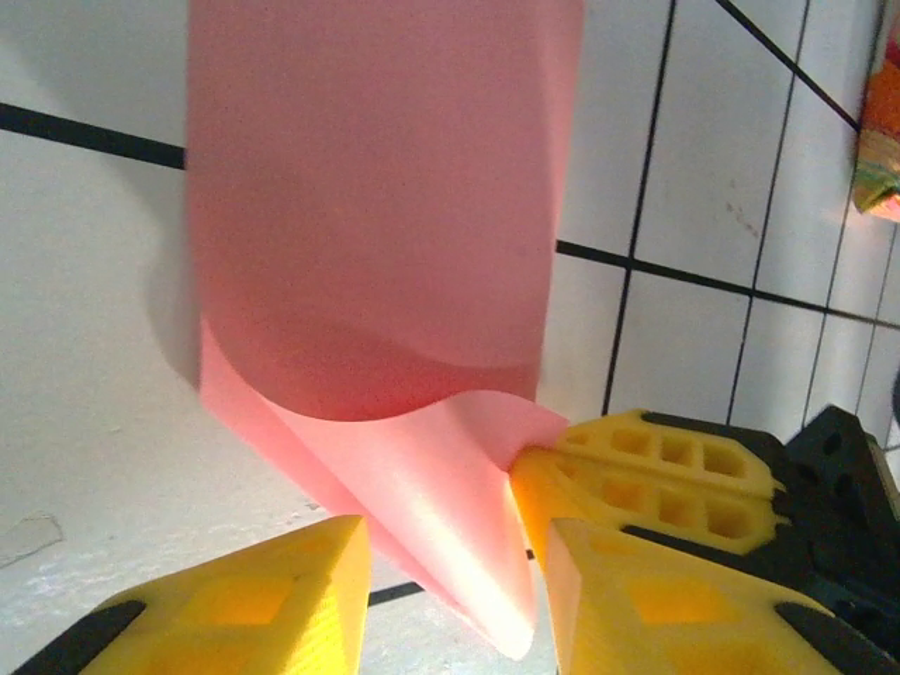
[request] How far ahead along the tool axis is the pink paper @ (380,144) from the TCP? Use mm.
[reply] 63 mm in the pointing direction.
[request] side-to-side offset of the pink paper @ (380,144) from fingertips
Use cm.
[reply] Should be 1.7 cm to the left.
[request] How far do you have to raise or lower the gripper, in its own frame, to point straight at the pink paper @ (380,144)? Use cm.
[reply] Shift 5.6 cm up.
